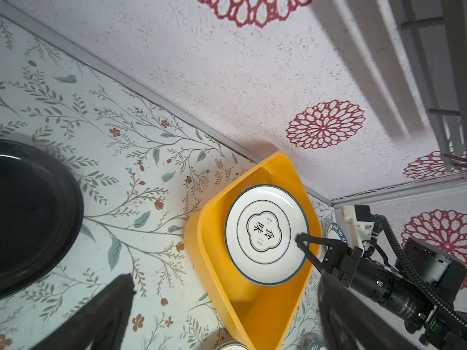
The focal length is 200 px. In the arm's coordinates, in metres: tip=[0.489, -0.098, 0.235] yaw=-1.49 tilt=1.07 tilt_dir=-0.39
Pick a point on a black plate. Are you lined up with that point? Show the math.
Black plate: pixel (21, 199)
Going straight down, the gripper lands at: (108, 276)
Offset right in the picture ≈ -0.104 m
Offset up in the picture ≈ 0.074 m
Picture right, in the arm's axes = (cos(yaw), sin(yaw)) = (cos(-1.49), sin(-1.49)) = (0.081, -0.997)
Picture up, in the arm's axes = (-sin(yaw), cos(yaw)) = (0.997, 0.081)
Move = offset right × picture right + offset up × picture up = -0.104 × (0.081, -0.997) + 0.074 × (0.997, 0.081) = (0.065, 0.110) m
Goal = tip + move = (0.489, -0.098) + (0.065, 0.110) = (0.554, 0.012) m
Length of the move = √(0.065² + 0.110²) = 0.128 m
Lined up (within 0.02 m)? 0.128 ≥ 0.02, so no
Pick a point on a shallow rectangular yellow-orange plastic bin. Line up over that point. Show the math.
Shallow rectangular yellow-orange plastic bin: pixel (255, 310)
Going straight down, the gripper lands at: (108, 276)
Offset right in the picture ≈ 0.266 m
Offset up in the picture ≈ -0.062 m
Picture right, in the arm's axes = (cos(yaw), sin(yaw)) = (cos(-1.49), sin(-1.49)) = (0.081, -0.997)
Picture up, in the arm's axes = (-sin(yaw), cos(yaw)) = (0.997, 0.081)
Move = offset right × picture right + offset up × picture up = 0.266 × (0.081, -0.997) + (-0.062) × (0.997, 0.081) = (-0.040, -0.270) m
Goal = tip + move = (0.489, -0.098) + (-0.040, -0.270) = (0.449, -0.368) m
Length of the move = √((-0.040)² + (-0.270)²) = 0.273 m
Lined up already (within 0.02 m)? 0.273 ≥ 0.02, so no
